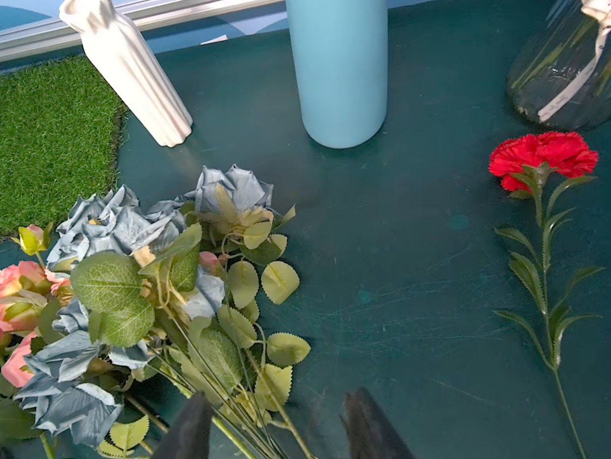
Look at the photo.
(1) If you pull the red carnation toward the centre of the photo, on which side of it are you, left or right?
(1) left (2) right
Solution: (1) left
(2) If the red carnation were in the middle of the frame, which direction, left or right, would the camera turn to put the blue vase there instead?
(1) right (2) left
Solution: (2) left
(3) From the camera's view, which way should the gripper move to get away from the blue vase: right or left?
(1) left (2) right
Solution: (1) left
